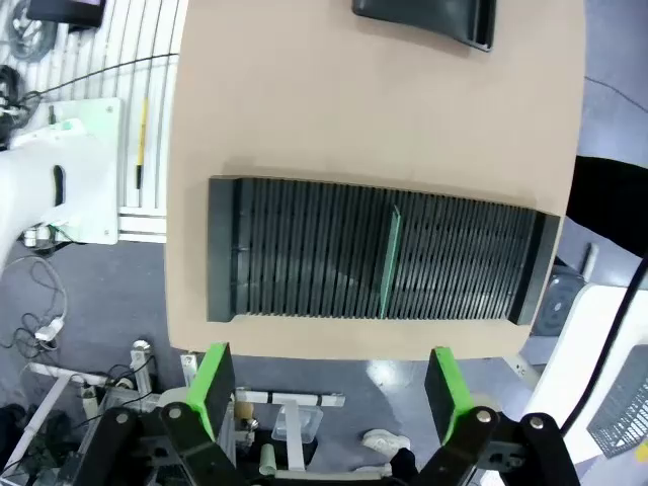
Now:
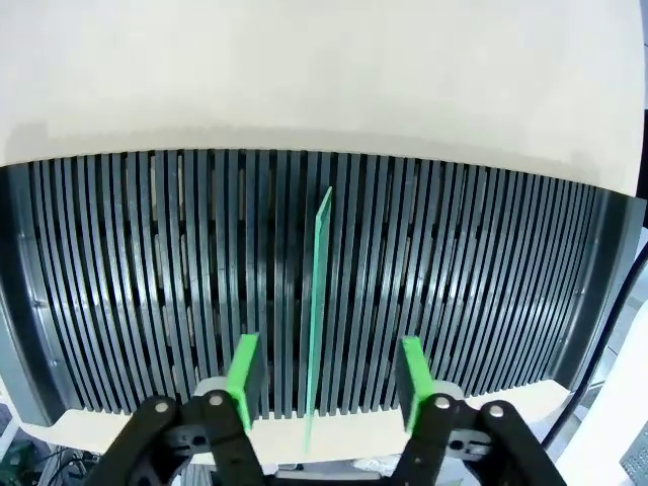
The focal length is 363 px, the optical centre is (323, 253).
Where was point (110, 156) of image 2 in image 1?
[300, 182]
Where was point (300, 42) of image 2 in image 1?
[384, 137]
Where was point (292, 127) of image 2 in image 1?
[378, 176]
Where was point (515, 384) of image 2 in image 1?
[487, 318]
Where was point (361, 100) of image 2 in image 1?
[409, 165]
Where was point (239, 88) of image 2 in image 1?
[356, 156]
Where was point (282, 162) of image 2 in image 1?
[376, 192]
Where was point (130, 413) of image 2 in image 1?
[277, 315]
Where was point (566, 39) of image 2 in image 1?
[517, 128]
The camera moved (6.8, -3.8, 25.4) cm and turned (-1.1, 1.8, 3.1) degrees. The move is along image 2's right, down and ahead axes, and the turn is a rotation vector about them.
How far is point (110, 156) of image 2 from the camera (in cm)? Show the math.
Match in image 1: (300, 182)
Lens distortion: too large to triangulate
Depth ≈ 16.5 cm
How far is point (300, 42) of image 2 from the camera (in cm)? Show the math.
Match in image 1: (384, 137)
Lens distortion: too large to triangulate
Depth ≈ 17.9 cm
